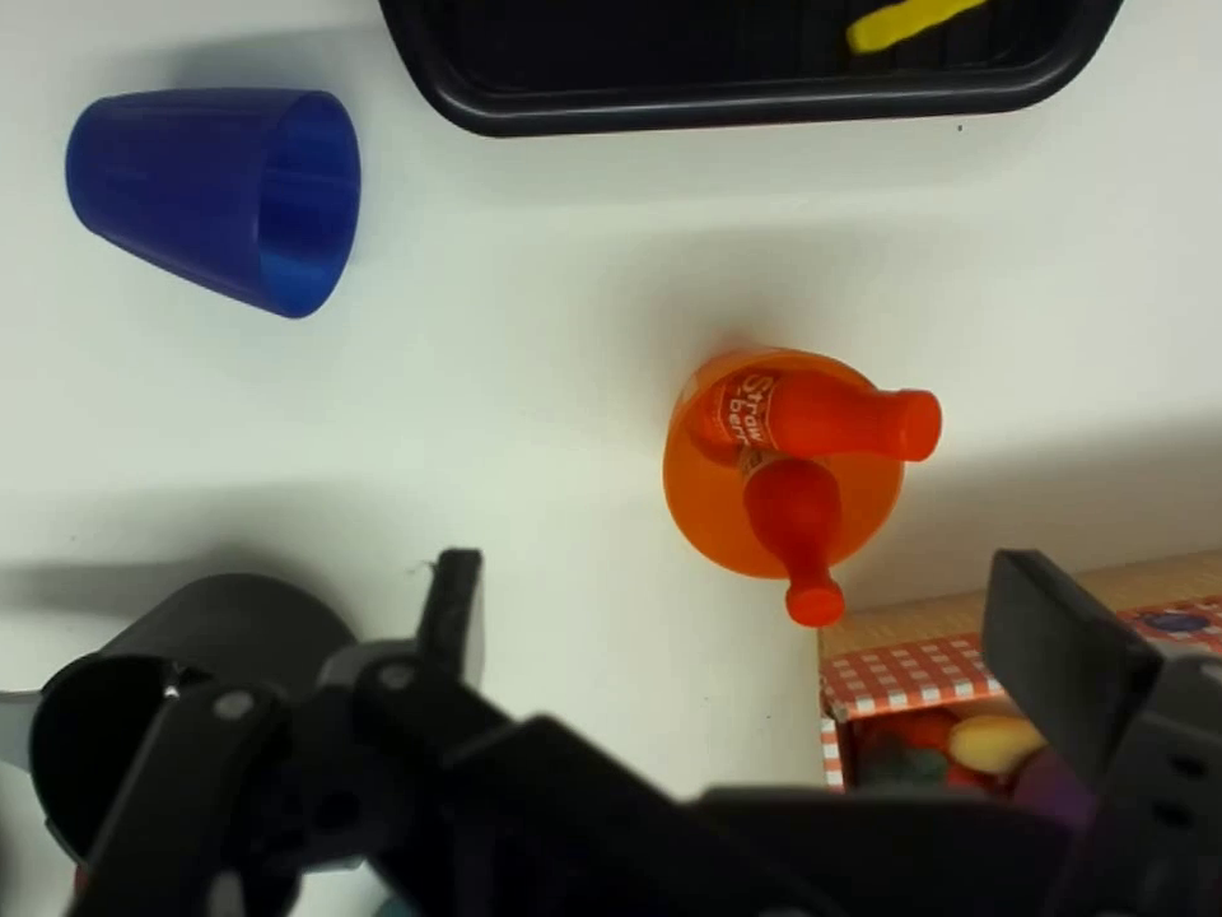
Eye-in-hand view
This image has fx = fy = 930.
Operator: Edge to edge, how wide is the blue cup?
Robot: Just about 2.5 inches.
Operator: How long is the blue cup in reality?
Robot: That's around 3.8 inches.
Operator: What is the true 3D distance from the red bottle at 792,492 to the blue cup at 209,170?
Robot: Around 8.3 inches.
